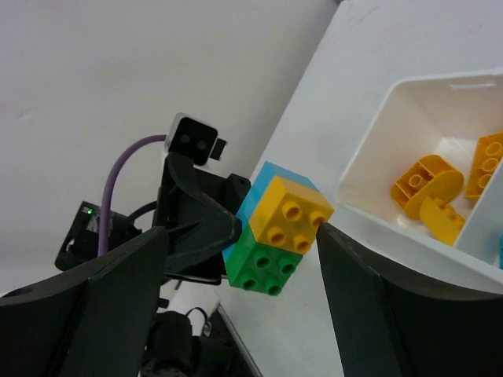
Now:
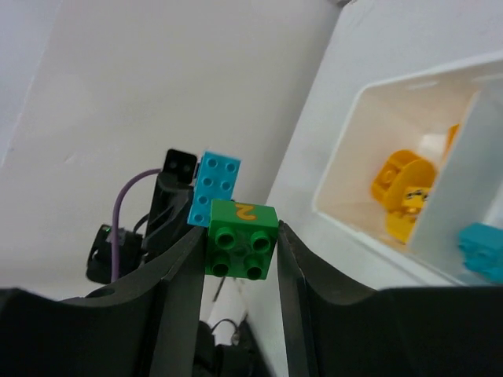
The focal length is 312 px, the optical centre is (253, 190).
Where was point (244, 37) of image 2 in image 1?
[238, 13]
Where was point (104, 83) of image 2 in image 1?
[76, 35]
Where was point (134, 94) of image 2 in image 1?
[112, 54]
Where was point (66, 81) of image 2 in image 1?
[28, 23]
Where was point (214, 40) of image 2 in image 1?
[207, 10]
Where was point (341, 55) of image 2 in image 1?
[339, 49]
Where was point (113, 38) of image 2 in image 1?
out of view
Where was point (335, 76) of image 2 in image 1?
[333, 70]
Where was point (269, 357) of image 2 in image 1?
[250, 351]
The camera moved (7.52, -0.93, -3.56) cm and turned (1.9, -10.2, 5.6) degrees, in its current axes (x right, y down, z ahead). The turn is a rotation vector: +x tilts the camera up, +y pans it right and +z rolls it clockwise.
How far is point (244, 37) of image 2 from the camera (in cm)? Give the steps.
In image 1: (238, 13)
Lens distortion: small
Corrected for the turn = (238, 13) rotated by (-1.9, 10.2, -5.6) degrees = (277, 26)
Shift in x = 277 - 244 = 33 px
Pixels from centre = 277 - 253 = 24 px
Depth = (focal length × move right - pixels from centre × move ahead) / shift = (312 × 7.52 - 24 × (-3.56)) / 33 = (2346.24 - (-85.44)) / 33 = 2431.68 / 33 = 73.7 cm
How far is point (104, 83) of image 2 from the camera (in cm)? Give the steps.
In image 1: (76, 35)
Lens distortion: small
Corrected for the turn = (76, 35) rotated by (-1.9, 10.2, -5.6) degrees = (133, 73)
Shift in x = 133 - 104 = 29 px
Pixels from centre = 133 - 253 = -120 px
Depth = (focal length × move right - pixels from centre × move ahead) / shift = (312 × 7.52 - (-120) × (-3.56)) / 29 = (2346.24 - 427.2) / 29 = 1919.04 / 29 = 66.2 cm
